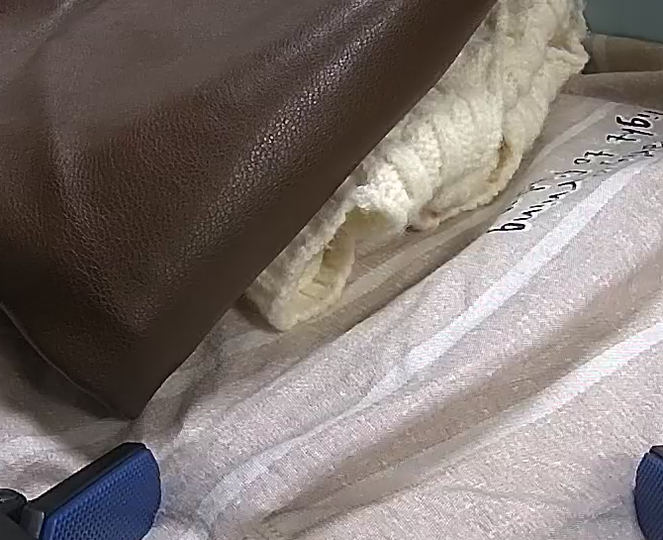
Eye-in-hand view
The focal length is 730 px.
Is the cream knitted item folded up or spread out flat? Folded up
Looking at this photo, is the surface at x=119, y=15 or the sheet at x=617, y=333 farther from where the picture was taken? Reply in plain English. The farther one is the surface at x=119, y=15.
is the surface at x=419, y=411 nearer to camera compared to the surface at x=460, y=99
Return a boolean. true
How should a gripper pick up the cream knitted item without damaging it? Grip gently, avoid snagging the yarn
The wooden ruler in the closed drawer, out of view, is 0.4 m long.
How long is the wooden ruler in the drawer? 0.4 m
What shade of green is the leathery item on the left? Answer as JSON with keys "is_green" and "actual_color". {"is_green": false, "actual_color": "brown"}
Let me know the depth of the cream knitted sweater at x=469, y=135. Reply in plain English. Roughly 19 centimeters.
